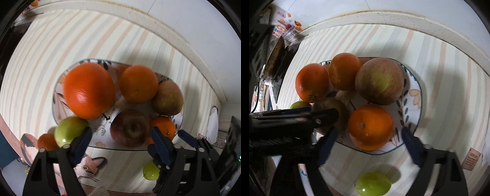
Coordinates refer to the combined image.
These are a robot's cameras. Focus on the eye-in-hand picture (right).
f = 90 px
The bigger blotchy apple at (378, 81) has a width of fifty-nine millimetres.
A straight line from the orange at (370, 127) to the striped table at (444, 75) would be one hundred sixty-four millimetres long.
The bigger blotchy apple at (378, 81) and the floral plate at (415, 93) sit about sixty-one millimetres from each other.
